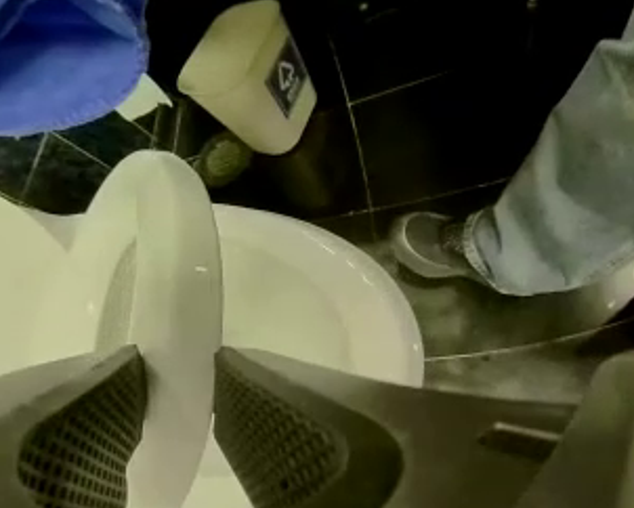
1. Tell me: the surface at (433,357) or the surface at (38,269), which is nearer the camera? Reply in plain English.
Looks like the surface at (38,269).
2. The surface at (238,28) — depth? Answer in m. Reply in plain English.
Around 0.583 m.
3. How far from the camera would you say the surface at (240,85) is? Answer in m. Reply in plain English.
About 0.566 m.
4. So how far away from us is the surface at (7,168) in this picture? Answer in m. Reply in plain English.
0.477 m from the camera.
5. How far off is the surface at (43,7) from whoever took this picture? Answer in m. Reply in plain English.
Roughly 0.059 m from the viewpoint.
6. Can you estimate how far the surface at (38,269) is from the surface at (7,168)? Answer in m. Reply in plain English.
They're about 0.383 m apart.
